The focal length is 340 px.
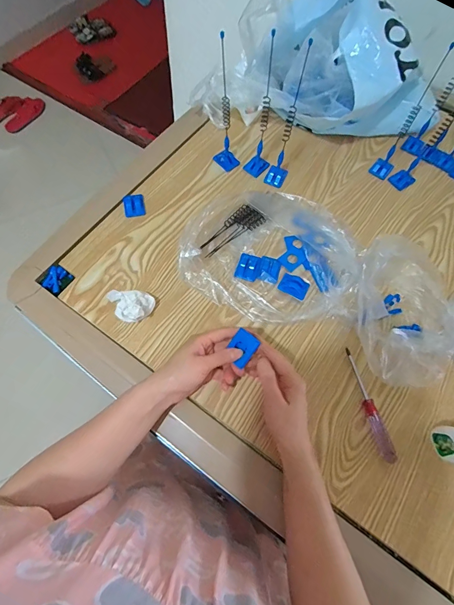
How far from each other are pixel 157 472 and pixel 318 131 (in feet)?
2.28

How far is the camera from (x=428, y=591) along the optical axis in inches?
18.53

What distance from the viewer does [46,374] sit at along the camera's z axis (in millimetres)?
1266

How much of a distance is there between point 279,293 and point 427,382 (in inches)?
9.59

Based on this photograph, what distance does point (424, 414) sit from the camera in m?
0.48

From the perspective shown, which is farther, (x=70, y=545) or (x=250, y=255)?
(x=250, y=255)

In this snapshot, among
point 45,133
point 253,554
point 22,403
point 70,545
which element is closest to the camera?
point 70,545

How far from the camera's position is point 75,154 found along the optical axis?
5.910 ft

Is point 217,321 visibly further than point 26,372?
No

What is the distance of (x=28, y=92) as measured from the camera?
2006 millimetres

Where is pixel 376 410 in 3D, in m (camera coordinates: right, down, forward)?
(0.202, 0.145, 0.469)

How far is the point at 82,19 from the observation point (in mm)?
2080

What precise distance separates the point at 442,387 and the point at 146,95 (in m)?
2.08

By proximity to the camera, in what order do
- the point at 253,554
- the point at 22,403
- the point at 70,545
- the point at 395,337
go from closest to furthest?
1. the point at 70,545
2. the point at 253,554
3. the point at 395,337
4. the point at 22,403

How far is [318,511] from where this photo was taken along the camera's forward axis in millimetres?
385

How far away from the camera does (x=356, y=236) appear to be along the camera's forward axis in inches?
23.32

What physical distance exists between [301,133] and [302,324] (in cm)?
41.6

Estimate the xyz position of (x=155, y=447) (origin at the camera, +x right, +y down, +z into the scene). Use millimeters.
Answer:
(-123, 249, 593)

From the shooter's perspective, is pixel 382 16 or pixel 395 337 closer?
pixel 395 337

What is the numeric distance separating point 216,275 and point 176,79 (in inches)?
40.00

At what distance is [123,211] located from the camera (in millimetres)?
582

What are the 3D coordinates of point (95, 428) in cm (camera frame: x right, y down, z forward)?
(-15.5, 14.8, 40.2)

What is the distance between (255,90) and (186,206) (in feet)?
0.97
